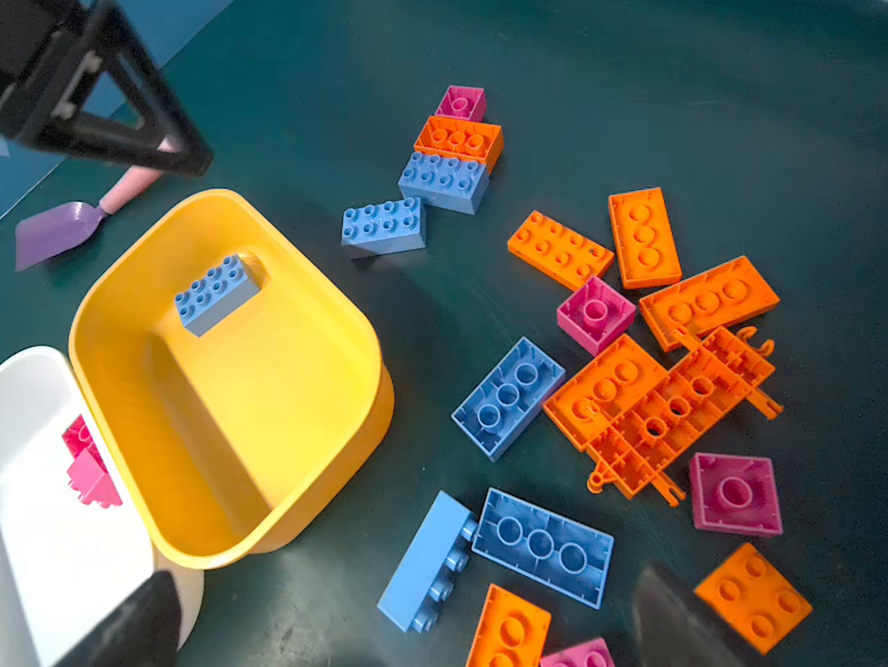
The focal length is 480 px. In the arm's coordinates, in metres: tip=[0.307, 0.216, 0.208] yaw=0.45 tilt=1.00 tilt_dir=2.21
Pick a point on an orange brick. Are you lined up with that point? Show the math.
Orange brick: at (510, 637)
Spot straight below the gripper: (492, 600)
Gap right in the picture ≈ 0.007 m
Gap up in the picture ≈ -0.015 m
Picture right, in the arm's axes = (cos(yaw), sin(yaw)) = (cos(0.45), sin(0.45)) = (0.900, 0.435)
Picture up, in the arm's axes = (-sin(yaw), cos(yaw)) = (-0.435, 0.900)
Move = gap right × picture right + gap up × picture up = 0.007 × (0.900, 0.435) + (-0.015) × (-0.435, 0.900) = (0.013, -0.010) m
Goal = tip + move = (0.307, 0.216) + (0.013, -0.010) = (0.320, 0.206) m
Distance to move = √(0.013² + (-0.010)²) = 0.016 m
Lined up (within 0.02 m)? 0.016 < 0.02, so yes
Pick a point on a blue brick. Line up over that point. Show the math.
Blue brick: at (496, 413)
Spot straight below the gripper: (492, 600)
Gap right in the picture ≈ 0.012 m
Gap up in the picture ≈ 0.092 m
Picture right, in the arm's axes = (cos(yaw), sin(yaw)) = (cos(0.45), sin(0.45)) = (0.900, 0.435)
Picture up, in the arm's axes = (-sin(yaw), cos(yaw)) = (-0.435, 0.900)
Move = gap right × picture right + gap up × picture up = 0.012 × (0.900, 0.435) + 0.092 × (-0.435, 0.900) = (-0.029, 0.088) m
Goal = tip + move = (0.307, 0.216) + (-0.029, 0.088) = (0.278, 0.304) m
Distance to move = √((-0.029)² + 0.088²) = 0.093 m
Lined up to begin with (within 0.02 m)? 0.093 ≥ 0.02, so no
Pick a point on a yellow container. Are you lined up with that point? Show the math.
Yellow container: at (242, 418)
Spot straight below the gripper: (492, 600)
Gap right in the picture ≈ -0.171 m
Gap up in the picture ≈ 0.112 m
Picture right, in the arm's axes = (cos(yaw), sin(yaw)) = (cos(0.45), sin(0.45)) = (0.900, 0.435)
Picture up, in the arm's axes = (-sin(yaw), cos(yaw)) = (-0.435, 0.900)
Move = gap right × picture right + gap up × picture up = -0.171 × (0.900, 0.435) + 0.112 × (-0.435, 0.900) = (-0.203, 0.026) m
Goal = tip + move = (0.307, 0.216) + (-0.203, 0.026) = (0.104, 0.242) m
Distance to move = √((-0.203)² + 0.026²) = 0.205 m
Lined up (within 0.02 m)? 0.205 ≥ 0.02, so no
